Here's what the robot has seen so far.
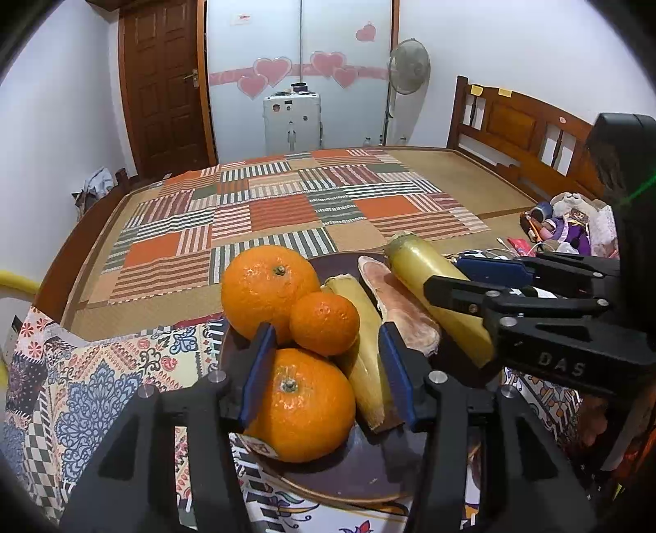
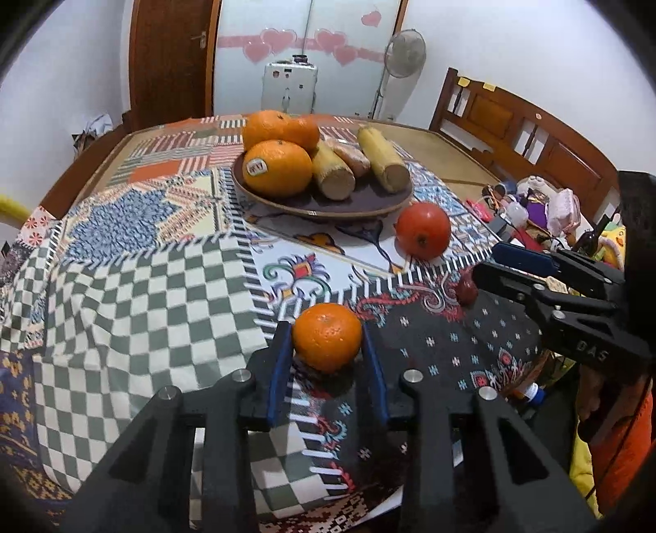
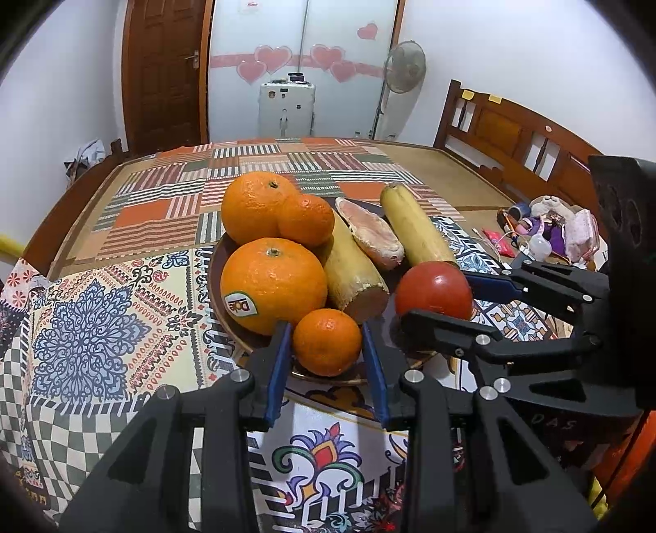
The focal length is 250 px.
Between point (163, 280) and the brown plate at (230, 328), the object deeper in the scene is point (163, 280).
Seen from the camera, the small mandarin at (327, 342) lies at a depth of 107 mm.
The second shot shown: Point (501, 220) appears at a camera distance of 564 mm.
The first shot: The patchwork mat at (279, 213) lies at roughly 688 mm from the camera.
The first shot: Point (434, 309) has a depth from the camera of 153 mm.
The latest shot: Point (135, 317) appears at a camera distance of 152 mm.
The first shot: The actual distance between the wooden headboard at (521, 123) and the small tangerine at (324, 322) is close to 1427 mm.
